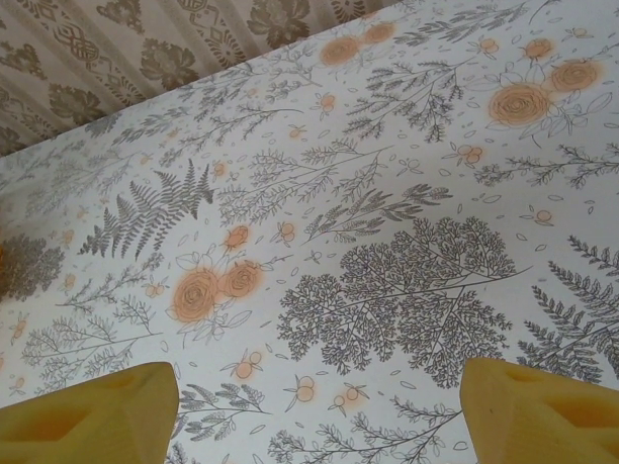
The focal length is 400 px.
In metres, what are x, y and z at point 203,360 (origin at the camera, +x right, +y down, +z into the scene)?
(-0.076, 0.092, 0.283)

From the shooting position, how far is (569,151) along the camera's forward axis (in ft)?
0.826

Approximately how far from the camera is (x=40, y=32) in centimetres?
41.4

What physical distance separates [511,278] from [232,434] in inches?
7.77

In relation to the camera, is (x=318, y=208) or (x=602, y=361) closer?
(x=602, y=361)

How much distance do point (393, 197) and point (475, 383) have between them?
0.686 ft

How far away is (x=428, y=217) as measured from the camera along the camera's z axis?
268mm

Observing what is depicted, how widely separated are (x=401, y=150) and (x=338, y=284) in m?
0.116

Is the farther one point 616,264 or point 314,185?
point 314,185

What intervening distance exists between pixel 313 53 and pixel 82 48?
0.255 meters

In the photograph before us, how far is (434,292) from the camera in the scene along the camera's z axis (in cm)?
24.4

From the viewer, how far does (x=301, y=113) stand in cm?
36.3

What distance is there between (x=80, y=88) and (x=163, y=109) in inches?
4.48

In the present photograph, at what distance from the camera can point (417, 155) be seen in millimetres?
294

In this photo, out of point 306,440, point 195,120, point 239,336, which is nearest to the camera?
point 306,440

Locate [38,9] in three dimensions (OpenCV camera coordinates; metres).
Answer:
(-0.271, -0.223, 0.393)

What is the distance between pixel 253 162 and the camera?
1.172ft

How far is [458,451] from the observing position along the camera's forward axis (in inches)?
7.94

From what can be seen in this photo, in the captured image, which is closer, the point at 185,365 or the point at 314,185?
the point at 185,365

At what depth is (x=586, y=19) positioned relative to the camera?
0.293 meters

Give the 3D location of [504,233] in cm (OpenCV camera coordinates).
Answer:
(12.2, 0.1, 24.4)

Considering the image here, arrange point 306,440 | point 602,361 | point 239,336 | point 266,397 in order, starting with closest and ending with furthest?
point 602,361, point 306,440, point 266,397, point 239,336

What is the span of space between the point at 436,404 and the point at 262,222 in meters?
0.183
